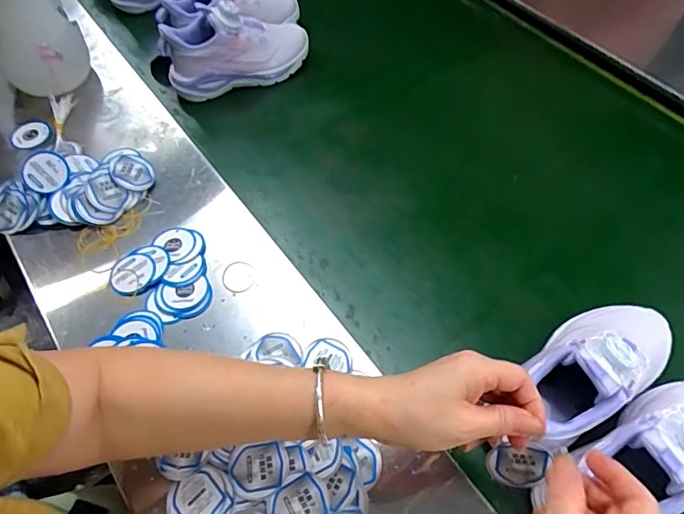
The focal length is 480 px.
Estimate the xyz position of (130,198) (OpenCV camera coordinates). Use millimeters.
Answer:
(-236, -65, 539)

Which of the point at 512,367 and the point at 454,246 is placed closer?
the point at 512,367

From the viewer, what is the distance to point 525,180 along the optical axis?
613mm

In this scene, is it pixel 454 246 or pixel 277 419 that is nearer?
pixel 277 419

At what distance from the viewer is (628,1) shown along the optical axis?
781 millimetres

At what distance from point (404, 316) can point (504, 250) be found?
0.149 meters

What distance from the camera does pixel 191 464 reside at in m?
0.400

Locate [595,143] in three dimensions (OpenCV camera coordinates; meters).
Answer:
(0.342, -0.153, 0.653)

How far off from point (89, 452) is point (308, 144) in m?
0.438

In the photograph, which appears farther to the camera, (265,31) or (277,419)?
(265,31)

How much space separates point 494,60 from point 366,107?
0.243 m

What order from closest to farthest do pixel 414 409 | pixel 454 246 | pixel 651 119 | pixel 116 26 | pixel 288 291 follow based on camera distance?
pixel 414 409, pixel 288 291, pixel 454 246, pixel 651 119, pixel 116 26

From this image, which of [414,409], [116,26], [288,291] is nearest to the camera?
[414,409]

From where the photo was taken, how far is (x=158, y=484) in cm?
48.3

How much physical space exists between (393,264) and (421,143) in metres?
0.195

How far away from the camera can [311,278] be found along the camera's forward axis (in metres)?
0.541

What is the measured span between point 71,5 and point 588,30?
0.842 meters

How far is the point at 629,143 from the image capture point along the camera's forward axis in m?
0.646

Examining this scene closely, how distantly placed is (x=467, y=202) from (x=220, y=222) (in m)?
0.298

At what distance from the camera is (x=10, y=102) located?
25.80 inches

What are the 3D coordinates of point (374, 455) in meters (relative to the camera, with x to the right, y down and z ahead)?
(0.028, 0.171, 0.416)

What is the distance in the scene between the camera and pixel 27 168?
1.731 feet

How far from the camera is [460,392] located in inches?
12.47
